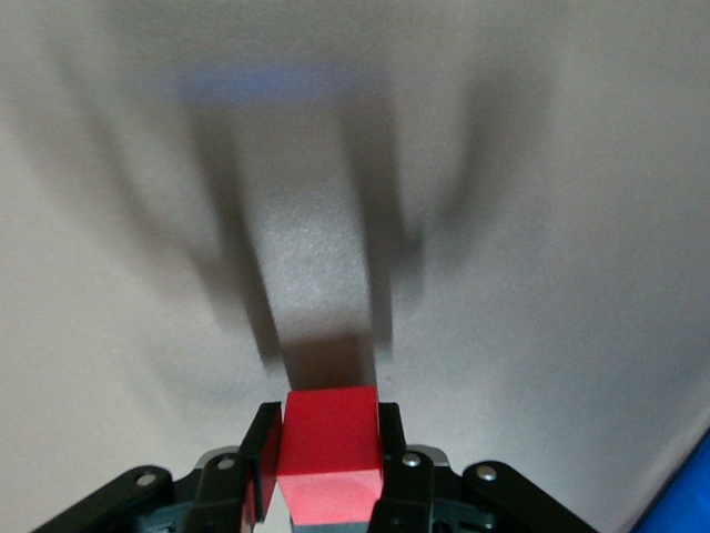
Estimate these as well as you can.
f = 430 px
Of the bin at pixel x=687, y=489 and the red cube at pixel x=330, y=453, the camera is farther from the bin.
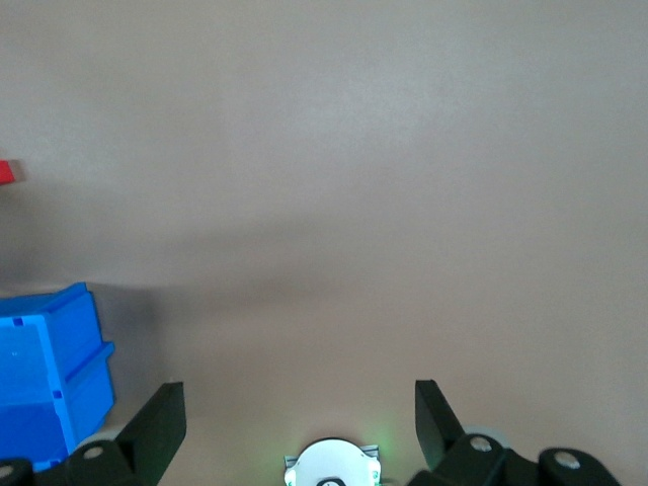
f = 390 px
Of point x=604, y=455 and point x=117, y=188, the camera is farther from point x=604, y=455.
